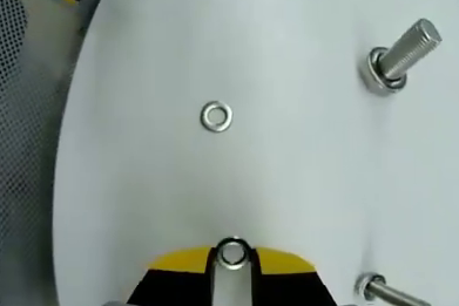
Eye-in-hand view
If I poke the large bolt located at column 384, row 69 on its left side, will it slide toward the centre of the photo? Answer in JSON.
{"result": "no"}
Copying the photo's arrangement of the large bolt located at column 384, row 69 and the small washer located at column 215, row 106 onto a shelf, which side would the small washer located at column 215, row 106 occupy, right or left? Answer in JSON.
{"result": "left"}
